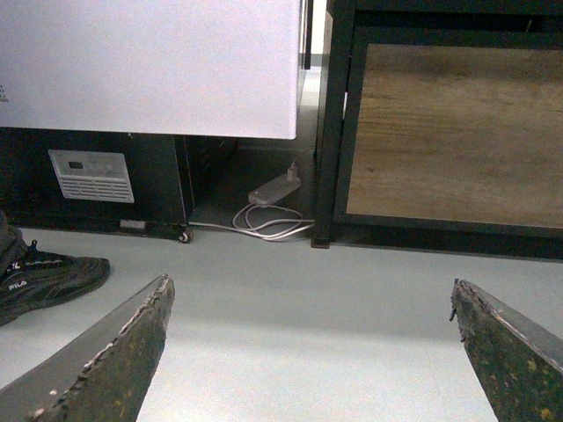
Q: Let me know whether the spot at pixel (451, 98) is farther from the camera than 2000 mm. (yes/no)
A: No.
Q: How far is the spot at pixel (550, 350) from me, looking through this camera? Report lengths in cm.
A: 6.9 cm.
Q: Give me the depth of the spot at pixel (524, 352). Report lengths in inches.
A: 2.9 in.
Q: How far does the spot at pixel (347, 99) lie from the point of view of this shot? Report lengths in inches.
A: 30.7 in.
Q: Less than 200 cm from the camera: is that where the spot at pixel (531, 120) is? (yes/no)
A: Yes.
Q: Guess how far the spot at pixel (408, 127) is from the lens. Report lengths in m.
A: 0.798 m.
